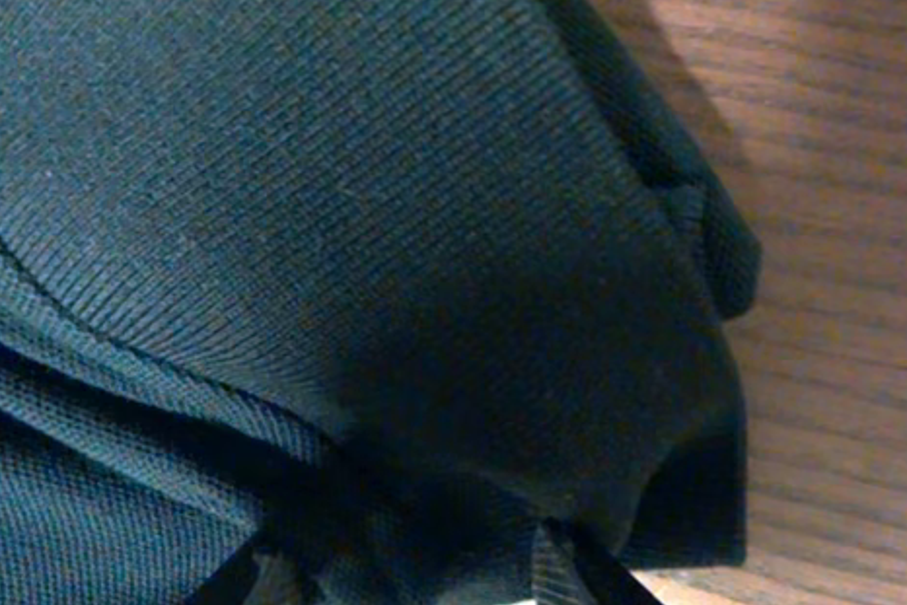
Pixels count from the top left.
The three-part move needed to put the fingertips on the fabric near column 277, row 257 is two centimetres left, five centimetres up and one centimetre forward.
